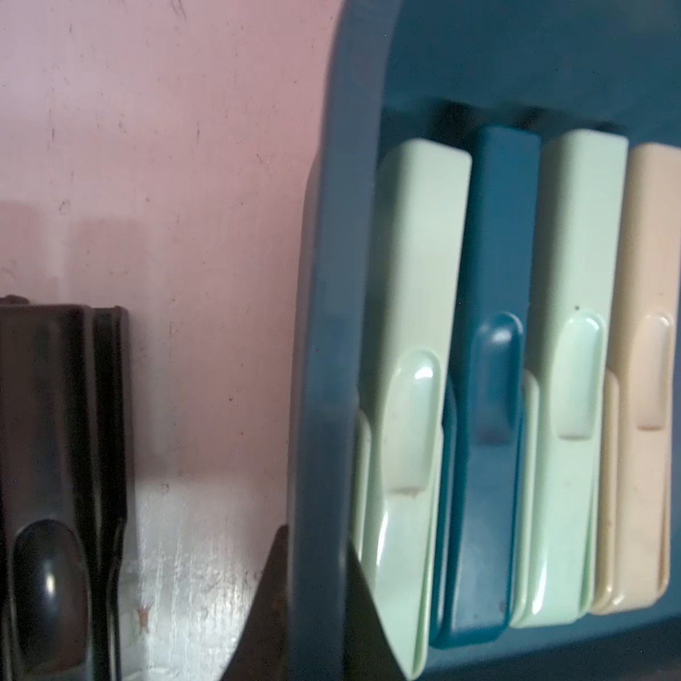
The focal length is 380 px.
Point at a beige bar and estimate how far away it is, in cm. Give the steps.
Pixel: (635, 474)
Edge pixels: (629, 609), (656, 143)
Span in pixels = √((656 − 629)² + (609 − 143)²) = 467 px
Actual span ≈ 13.9 cm
Distance = focal length × actual span ÷ span in pixels = 380 × 13.9 ÷ 467 = 11.3 cm
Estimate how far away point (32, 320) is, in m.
0.084
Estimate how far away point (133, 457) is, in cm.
12.1
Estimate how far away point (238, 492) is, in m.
0.132
